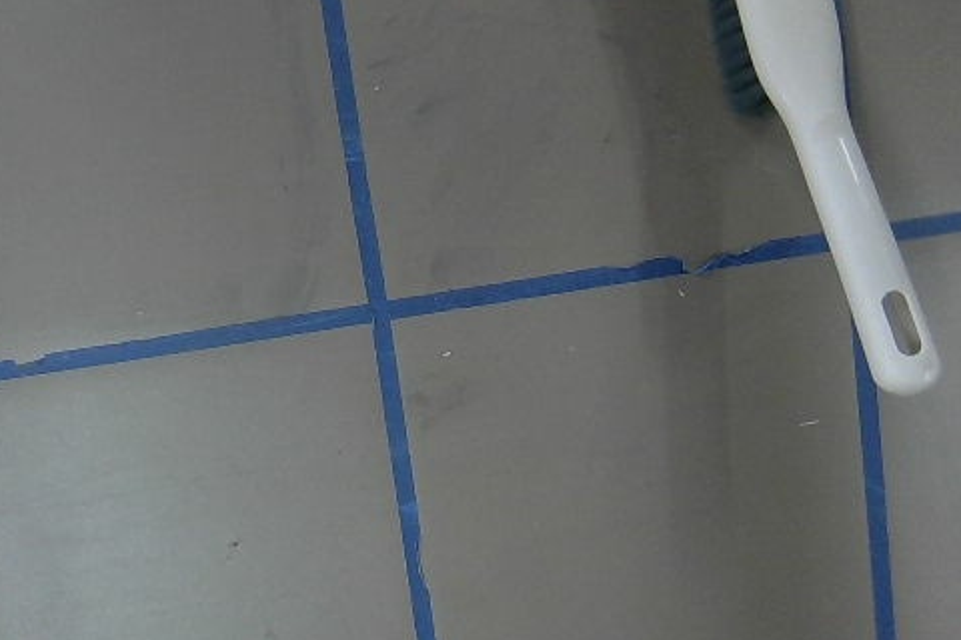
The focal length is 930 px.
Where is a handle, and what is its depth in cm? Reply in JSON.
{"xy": [891, 325], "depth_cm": 38.2}
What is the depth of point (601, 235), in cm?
46.3
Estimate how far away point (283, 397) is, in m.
0.479
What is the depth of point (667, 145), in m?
0.457
